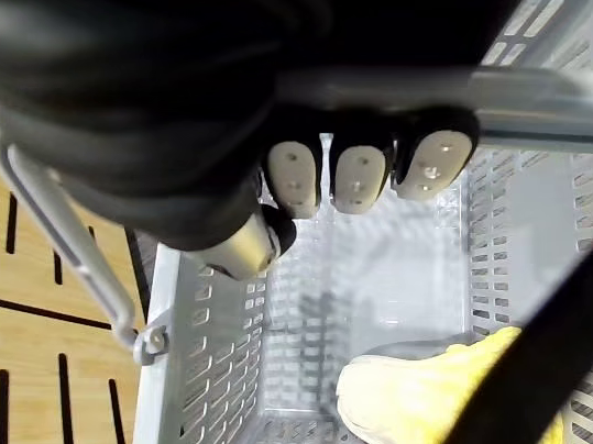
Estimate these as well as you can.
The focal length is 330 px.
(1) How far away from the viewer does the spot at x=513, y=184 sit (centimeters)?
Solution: Roughly 27.8 centimeters.
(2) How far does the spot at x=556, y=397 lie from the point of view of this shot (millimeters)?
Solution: Roughly 152 millimeters.
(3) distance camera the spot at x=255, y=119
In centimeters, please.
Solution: Roughly 6.3 centimeters.
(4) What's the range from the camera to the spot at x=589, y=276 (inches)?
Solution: Roughly 4.3 inches.
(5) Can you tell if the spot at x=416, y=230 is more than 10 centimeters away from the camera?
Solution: Yes.
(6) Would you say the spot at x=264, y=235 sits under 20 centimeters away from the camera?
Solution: Yes.
